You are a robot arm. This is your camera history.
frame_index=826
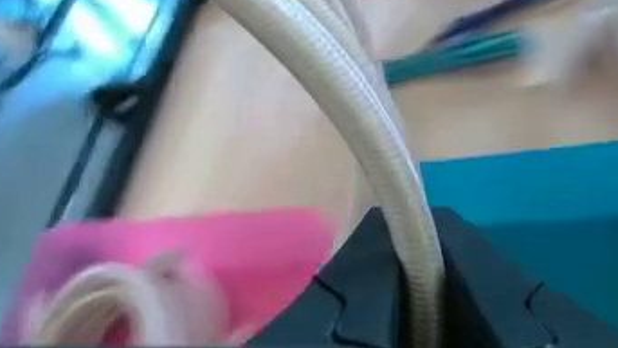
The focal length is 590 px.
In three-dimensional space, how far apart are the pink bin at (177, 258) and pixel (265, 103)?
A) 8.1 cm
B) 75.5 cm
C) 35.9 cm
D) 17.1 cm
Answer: D
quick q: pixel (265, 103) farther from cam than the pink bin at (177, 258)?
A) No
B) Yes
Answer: B
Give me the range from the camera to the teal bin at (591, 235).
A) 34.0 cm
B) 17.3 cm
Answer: A
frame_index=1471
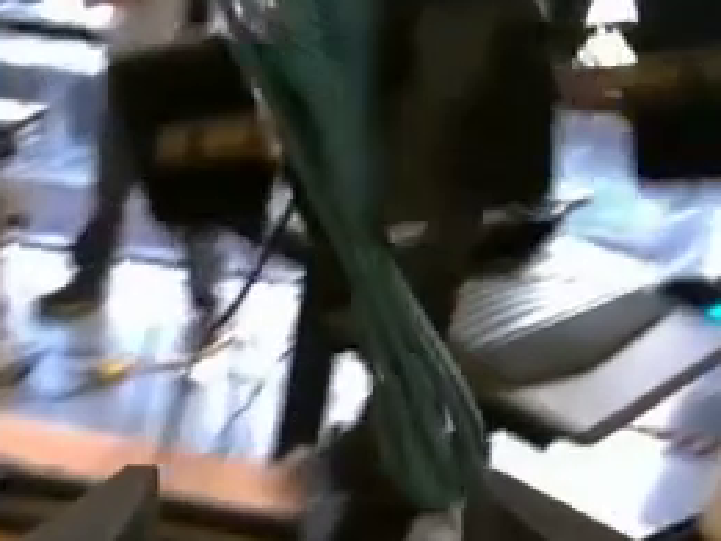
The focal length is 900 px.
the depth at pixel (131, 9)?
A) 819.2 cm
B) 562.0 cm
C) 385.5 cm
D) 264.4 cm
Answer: D
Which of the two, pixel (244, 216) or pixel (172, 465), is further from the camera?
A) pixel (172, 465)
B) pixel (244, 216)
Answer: A
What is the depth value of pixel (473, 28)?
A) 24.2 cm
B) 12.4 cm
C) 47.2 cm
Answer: A
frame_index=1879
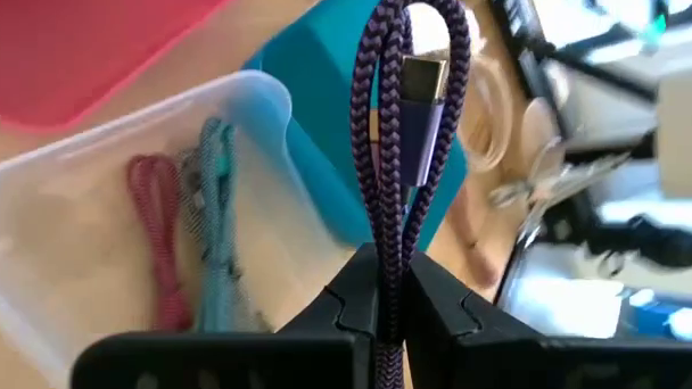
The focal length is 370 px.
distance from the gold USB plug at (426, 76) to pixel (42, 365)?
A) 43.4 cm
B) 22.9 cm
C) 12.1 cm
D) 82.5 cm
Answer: B
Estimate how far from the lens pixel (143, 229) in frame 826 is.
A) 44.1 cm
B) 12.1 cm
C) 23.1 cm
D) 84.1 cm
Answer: A
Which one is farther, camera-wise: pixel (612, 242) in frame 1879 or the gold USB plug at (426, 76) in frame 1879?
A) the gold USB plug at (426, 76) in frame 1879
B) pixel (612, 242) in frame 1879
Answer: B
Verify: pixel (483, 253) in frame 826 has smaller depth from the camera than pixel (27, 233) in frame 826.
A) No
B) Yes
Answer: B
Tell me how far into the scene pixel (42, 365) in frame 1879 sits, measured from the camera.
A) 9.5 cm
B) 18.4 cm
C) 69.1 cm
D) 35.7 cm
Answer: B
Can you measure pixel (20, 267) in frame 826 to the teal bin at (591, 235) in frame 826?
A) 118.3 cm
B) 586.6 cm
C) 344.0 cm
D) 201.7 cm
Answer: D
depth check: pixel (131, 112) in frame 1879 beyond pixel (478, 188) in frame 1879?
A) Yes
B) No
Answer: B
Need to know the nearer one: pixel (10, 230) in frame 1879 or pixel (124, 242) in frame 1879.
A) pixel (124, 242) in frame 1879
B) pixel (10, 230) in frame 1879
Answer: B
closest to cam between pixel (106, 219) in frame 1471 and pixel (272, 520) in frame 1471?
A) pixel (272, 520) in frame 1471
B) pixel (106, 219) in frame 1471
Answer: A
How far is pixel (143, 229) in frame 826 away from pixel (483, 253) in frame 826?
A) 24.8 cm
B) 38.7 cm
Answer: B
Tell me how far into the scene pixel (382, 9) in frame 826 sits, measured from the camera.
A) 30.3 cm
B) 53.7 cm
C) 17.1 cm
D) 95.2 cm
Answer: B
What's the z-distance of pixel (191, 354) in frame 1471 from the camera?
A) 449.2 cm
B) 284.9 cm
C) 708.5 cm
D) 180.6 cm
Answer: B
